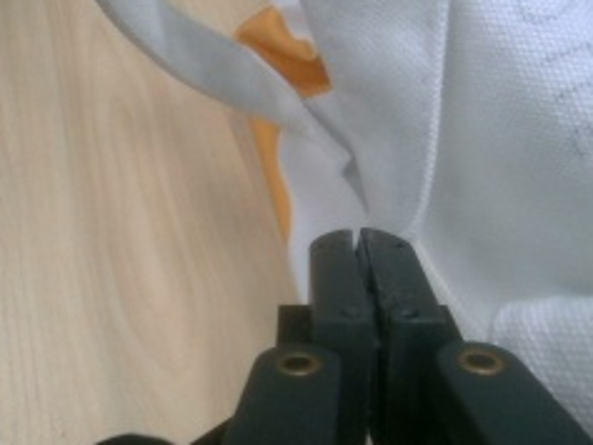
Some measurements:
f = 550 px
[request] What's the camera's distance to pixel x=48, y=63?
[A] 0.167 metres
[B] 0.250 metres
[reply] [B] 0.250 metres
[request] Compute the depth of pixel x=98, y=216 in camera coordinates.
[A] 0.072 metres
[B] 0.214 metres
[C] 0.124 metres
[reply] [B] 0.214 metres
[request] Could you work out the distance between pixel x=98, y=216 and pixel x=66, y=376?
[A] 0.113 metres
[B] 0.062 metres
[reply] [B] 0.062 metres
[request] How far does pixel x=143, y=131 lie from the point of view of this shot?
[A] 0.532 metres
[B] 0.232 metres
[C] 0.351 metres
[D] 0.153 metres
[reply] [B] 0.232 metres
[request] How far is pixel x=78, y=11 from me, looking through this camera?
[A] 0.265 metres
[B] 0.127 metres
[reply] [A] 0.265 metres
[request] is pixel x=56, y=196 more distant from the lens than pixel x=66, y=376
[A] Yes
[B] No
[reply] [A] Yes
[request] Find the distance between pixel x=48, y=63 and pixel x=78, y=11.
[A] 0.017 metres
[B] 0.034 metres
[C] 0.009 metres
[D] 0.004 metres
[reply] [B] 0.034 metres
